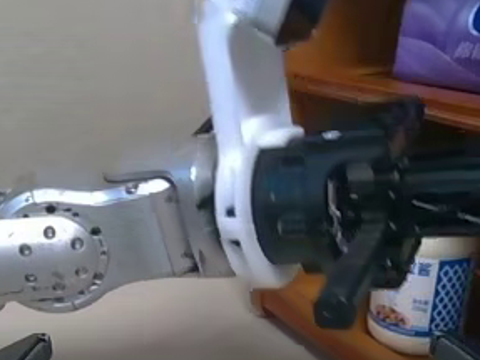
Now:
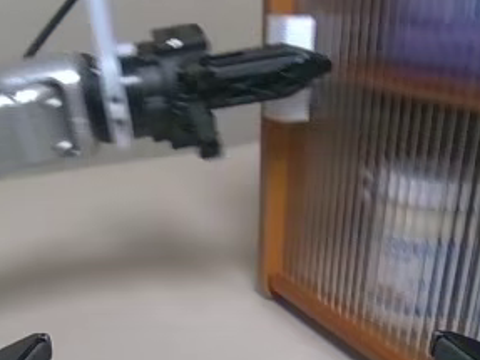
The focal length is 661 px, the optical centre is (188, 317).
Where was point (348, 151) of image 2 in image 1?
hidden
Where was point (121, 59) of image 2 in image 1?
moved
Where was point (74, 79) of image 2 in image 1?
moved
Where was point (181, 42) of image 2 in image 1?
moved
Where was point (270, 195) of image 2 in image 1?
hidden
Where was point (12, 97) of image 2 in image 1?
moved
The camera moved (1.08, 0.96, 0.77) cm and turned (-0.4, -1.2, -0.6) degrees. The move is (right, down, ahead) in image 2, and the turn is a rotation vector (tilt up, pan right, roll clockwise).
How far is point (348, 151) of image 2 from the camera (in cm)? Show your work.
Same point in image 1: hidden, so can't triangulate
Estimated depth ≈ 35.5 cm
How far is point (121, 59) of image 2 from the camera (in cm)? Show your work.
Same point in image 1: it moved, so can't triangulate
Estimated depth ≈ 35.4 cm
